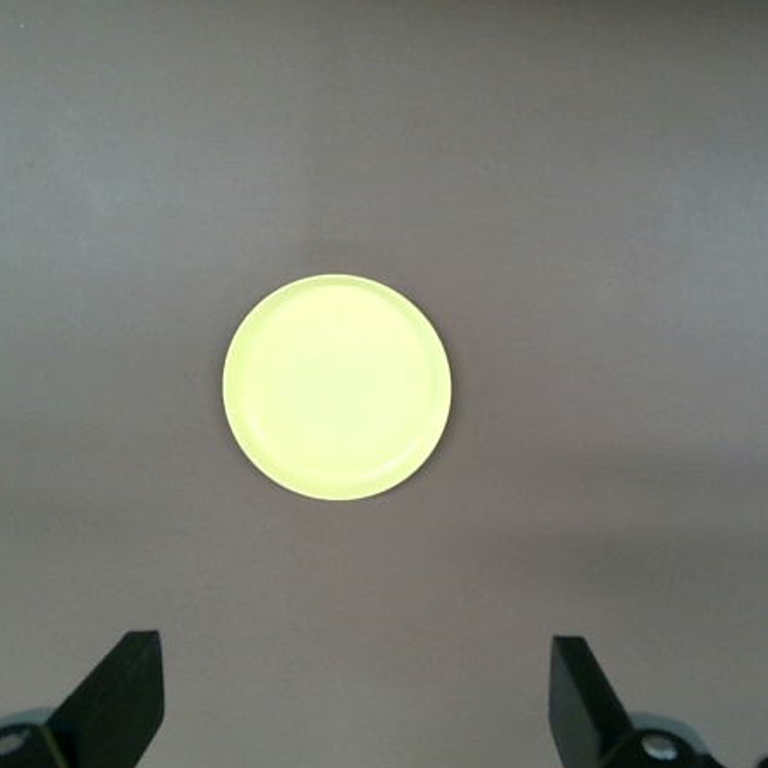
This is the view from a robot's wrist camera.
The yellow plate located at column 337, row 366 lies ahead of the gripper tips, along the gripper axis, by 38.8 centimetres.
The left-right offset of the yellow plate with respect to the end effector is 4.3 centimetres to the left.
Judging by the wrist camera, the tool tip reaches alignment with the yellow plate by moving up.
